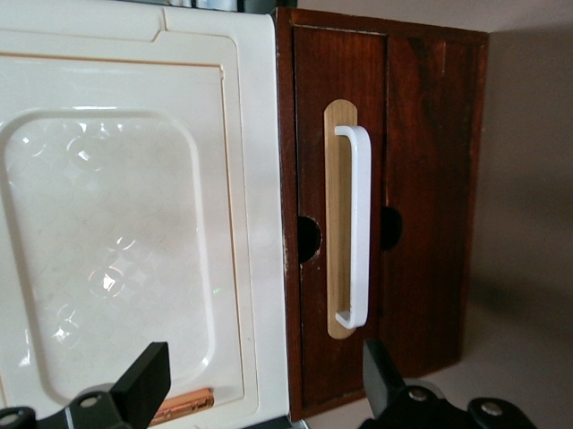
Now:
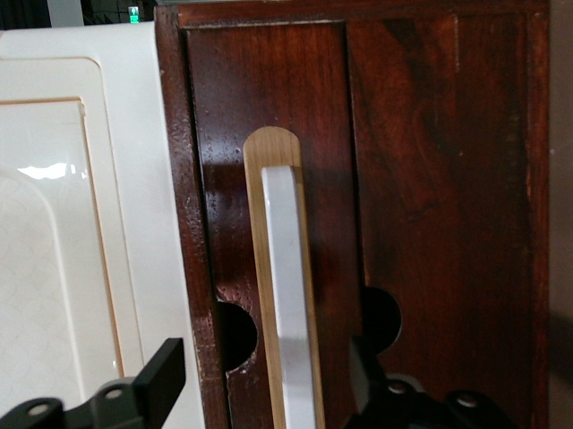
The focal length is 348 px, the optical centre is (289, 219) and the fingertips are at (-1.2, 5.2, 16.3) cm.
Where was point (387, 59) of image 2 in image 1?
[408, 63]
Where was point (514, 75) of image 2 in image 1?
[469, 81]
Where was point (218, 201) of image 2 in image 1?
[305, 147]
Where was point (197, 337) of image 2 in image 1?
[286, 240]
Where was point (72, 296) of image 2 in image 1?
[203, 211]
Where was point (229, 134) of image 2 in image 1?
[316, 102]
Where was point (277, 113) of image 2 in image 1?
[344, 91]
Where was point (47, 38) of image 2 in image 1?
[201, 18]
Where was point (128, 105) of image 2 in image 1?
[253, 75]
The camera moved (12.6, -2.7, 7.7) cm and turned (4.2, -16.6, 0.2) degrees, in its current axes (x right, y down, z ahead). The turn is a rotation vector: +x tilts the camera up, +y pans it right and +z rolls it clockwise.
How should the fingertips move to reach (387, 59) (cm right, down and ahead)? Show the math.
Match in image 1: (408, 63)
Lens distortion: small
Corrected for the turn = (408, 63) rotated by (-4.2, 16.6, -0.2) degrees = (530, 70)
Parallax in x = 530 - 387 = 143 px
Pixels from centre = 530 - 289 = 241 px
Depth = (focal length × move right - pixels from centre × move ahead) / parallax = (348 × 12.6 - 241 × 7.7) / 143 = (4384.8 - 1855.7) / 143 = 2529.1 / 143 = 17.7 cm
Right of the camera = (x - centre x) × depth / focal length = (387 - 289) × 17.7 / 348 = 5.0 cm
Down from the camera = (y - centre y) × depth / focal length = (59 - 219) × 17.7 / 348 = -8.1 cm
Offset = (right, down, depth) - fingertips = (5.0, -8.1, 17.7) - (-1.2, 5.2, 16.3) = (6.2, -13.3, 1.4) cm
Between the fingers? no
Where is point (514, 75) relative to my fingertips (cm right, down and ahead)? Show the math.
Match in image 1: (469, 81)
Lens distortion: small
Corrected for the turn = (469, 81) rotated by (-4.2, 16.6, -0.2) degrees = (615, 81)
Parallax in x = 615 - 514 = 101 px
Pixels from centre = 615 - 289 = 326 px
Depth = (focal length × move right - pixels from centre × move ahead) / parallax = (348 × 12.6 - 326 × 7.7) / 101 = (4384.8 - 2510.2) / 101 = 1874.6 / 101 = 18.6 cm
Right of the camera = (x - centre x) × depth / focal length = (514 - 289) × 18.6 / 348 = 12.0 cm
Down from the camera = (y - centre y) × depth / focal length = (75 - 219) × 18.6 / 348 = -7.7 cm
Offset = (right, down, depth) - fingertips = (12.0, -7.7, 18.6) - (-1.2, 5.2, 16.3) = (13.2, -12.9, 2.3) cm
Between the fingers? no
